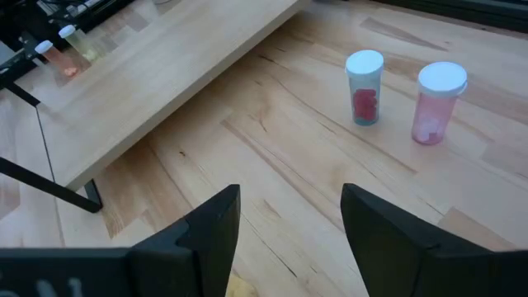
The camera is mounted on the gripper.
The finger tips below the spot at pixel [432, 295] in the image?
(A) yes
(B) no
B
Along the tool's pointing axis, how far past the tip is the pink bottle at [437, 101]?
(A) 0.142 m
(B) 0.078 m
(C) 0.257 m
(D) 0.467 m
B
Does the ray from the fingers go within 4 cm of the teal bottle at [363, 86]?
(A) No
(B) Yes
A
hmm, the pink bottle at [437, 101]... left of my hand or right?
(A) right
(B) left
A
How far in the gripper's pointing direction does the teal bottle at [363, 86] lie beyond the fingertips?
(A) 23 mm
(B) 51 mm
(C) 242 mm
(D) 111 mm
D
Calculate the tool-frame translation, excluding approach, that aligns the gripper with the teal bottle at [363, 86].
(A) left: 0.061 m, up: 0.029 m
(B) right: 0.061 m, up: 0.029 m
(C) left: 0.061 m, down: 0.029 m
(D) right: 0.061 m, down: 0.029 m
B
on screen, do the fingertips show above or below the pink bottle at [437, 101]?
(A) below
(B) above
A
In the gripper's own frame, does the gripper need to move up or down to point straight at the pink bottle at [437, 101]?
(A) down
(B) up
B
